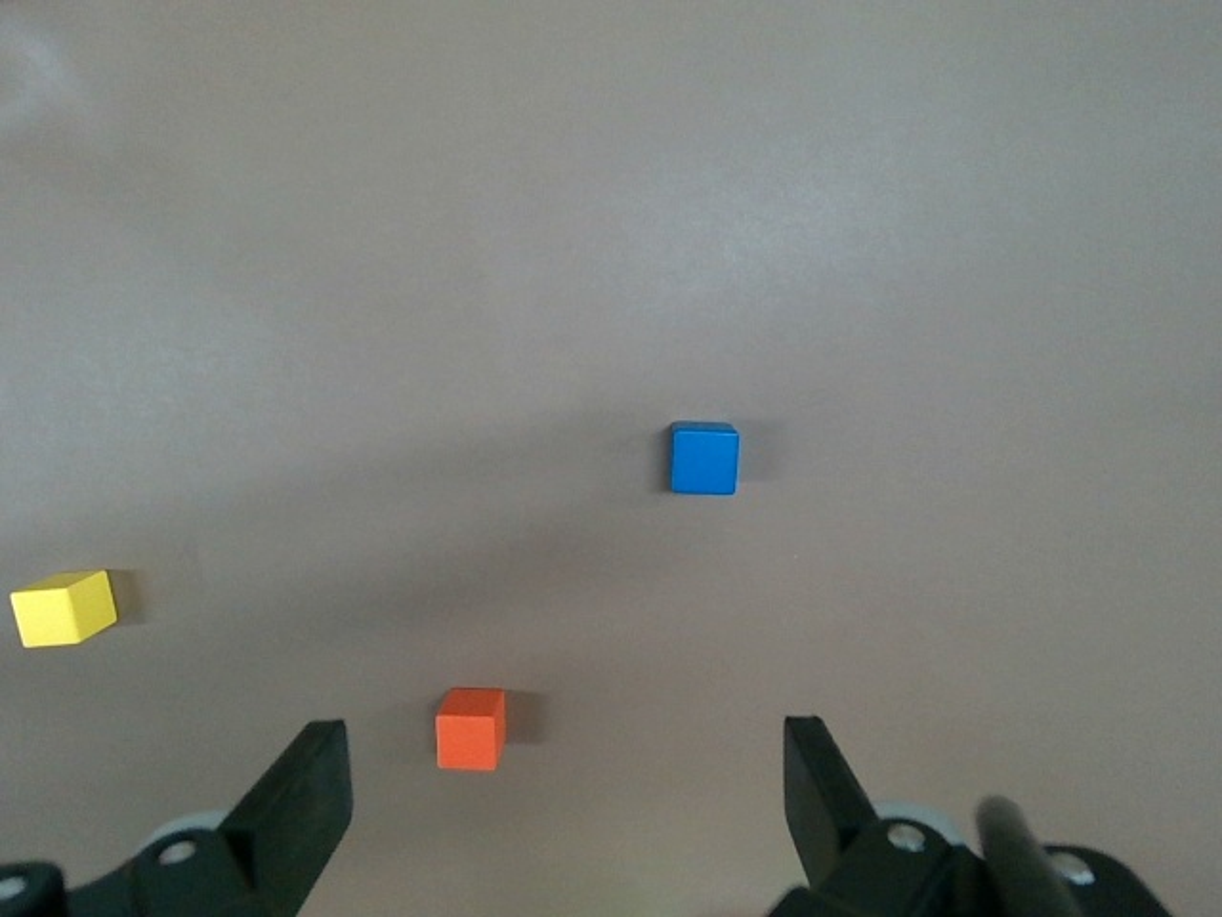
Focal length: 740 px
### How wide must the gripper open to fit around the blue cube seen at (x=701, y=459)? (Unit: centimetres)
5.6 centimeters

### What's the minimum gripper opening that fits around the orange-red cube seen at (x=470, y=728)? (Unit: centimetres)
6.1 centimeters

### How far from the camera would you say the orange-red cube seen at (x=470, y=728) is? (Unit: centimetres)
61.2 centimeters

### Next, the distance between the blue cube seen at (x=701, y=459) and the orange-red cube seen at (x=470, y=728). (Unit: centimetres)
29.5 centimeters

